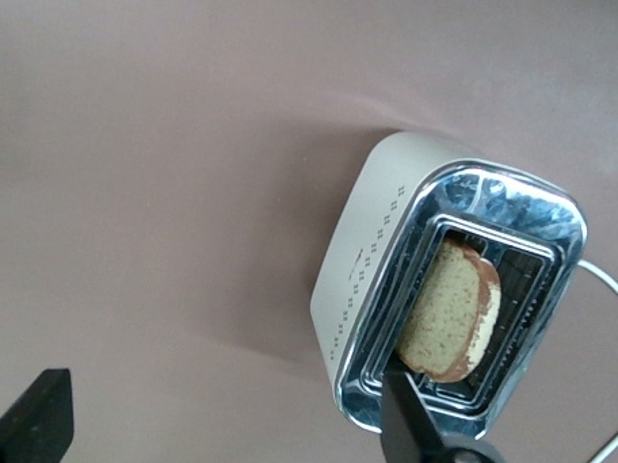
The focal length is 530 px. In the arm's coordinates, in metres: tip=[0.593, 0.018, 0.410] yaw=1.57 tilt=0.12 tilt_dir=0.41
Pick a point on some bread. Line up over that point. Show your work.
Bread: at (445, 336)
Going straight down, the gripper lands at: (233, 163)
Error right in the image ≈ 0.158 m
Error up in the image ≈ -0.104 m
Image right, in the arm's axes = (cos(yaw), sin(yaw)) = (cos(1.57), sin(1.57)) = (0.001, 1.000)
Image up, in the arm's axes = (-sin(yaw), cos(yaw)) = (-1.000, 0.001)
Move = error right × image right + error up × image up = 0.158 × (0.001, 1.000) + (-0.104) × (-1.000, 0.001) = (0.104, 0.158) m
New position = tip + move = (0.593, 0.018) + (0.104, 0.158) = (0.697, 0.176) m
Length of the move = √(0.104² + 0.158²) = 0.189 m
Lined up before moving (within 0.02 m)? 0.189 ≥ 0.02, so no
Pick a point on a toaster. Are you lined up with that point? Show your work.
Toaster: at (420, 194)
Going straight down, the gripper lands at: (233, 163)
Error right in the image ≈ 0.141 m
Error up in the image ≈ 0.003 m
Image right, in the arm's axes = (cos(yaw), sin(yaw)) = (cos(1.57), sin(1.57)) = (0.001, 1.000)
Image up, in the arm's axes = (-sin(yaw), cos(yaw)) = (-1.000, 0.001)
Move = error right × image right + error up × image up = 0.141 × (0.001, 1.000) + 0.003 × (-1.000, 0.001) = (-0.003, 0.141) m
New position = tip + move = (0.593, 0.018) + (-0.003, 0.141) = (0.590, 0.159) m
Length of the move = √((-0.003)² + 0.141²) = 0.141 m
Lined up (within 0.02 m)? 0.141 ≥ 0.02, so no
